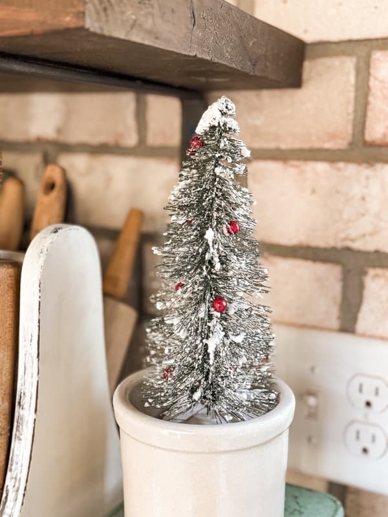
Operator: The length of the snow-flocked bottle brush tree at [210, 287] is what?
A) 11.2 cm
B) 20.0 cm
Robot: B
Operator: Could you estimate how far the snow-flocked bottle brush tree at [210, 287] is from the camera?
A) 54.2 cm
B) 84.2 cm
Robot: A
